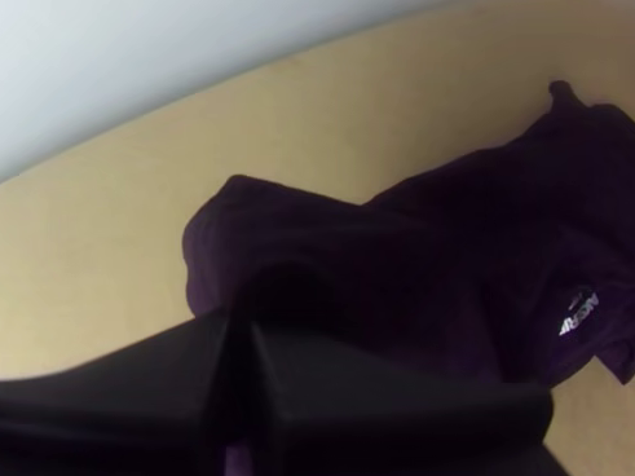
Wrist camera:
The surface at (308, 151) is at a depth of 421 mm.
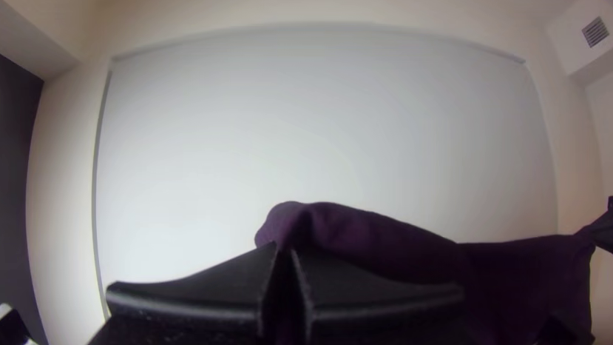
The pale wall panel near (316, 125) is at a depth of 724 mm.
